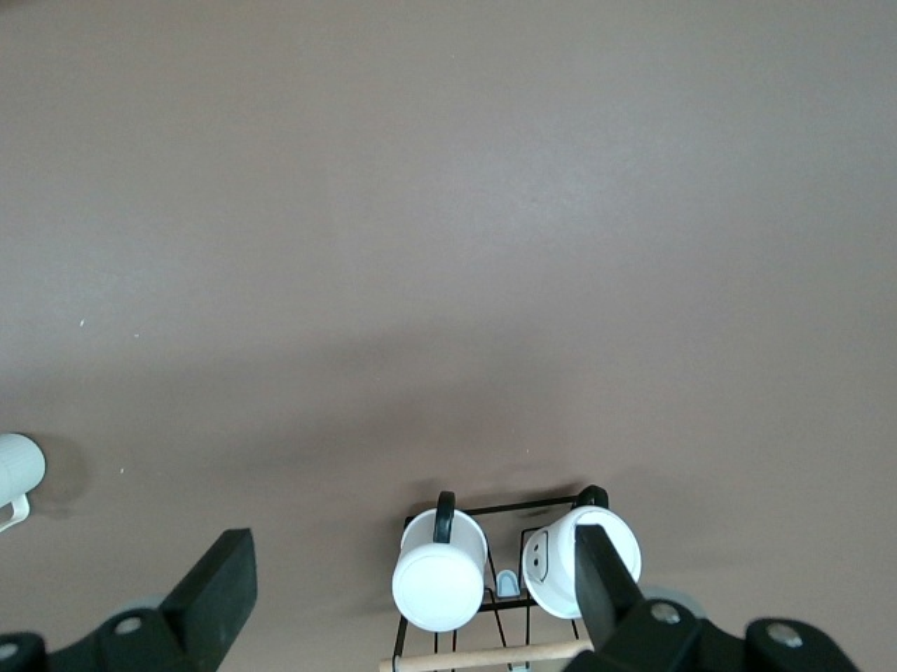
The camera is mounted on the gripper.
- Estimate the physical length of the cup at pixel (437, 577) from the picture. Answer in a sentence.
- Lengthwise, the cup at pixel (437, 577) comes in at around 0.130 m.
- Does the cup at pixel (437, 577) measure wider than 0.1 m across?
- no
